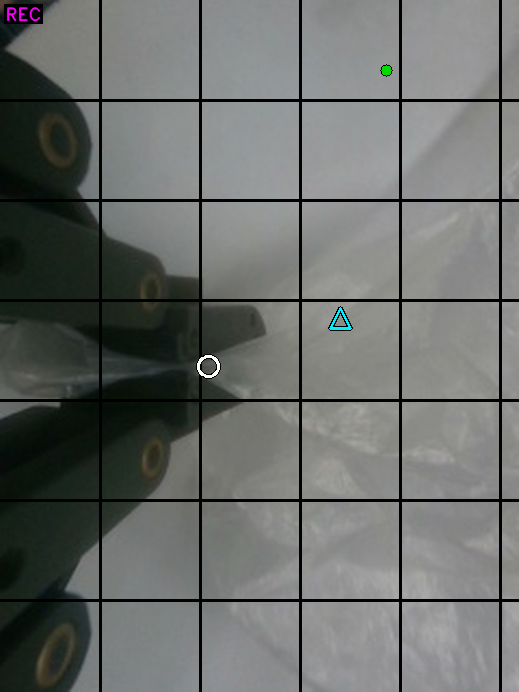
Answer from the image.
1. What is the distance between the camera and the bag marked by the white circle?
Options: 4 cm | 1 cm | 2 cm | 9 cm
9 cm
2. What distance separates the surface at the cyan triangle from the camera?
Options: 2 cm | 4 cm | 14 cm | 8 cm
14 cm
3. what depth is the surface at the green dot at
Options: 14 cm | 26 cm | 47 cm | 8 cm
14 cm
